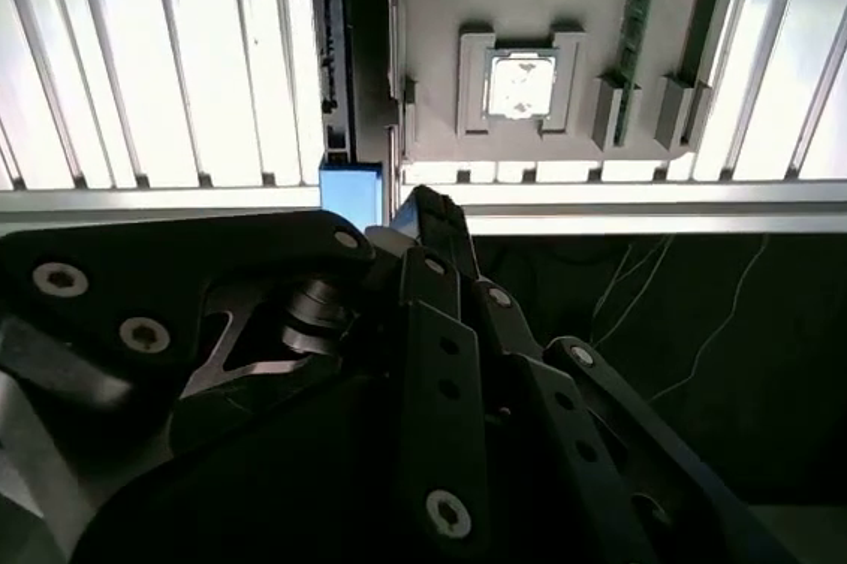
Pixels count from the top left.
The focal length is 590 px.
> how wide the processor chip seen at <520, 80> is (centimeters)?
3.5 cm
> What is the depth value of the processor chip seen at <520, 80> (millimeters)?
310 mm
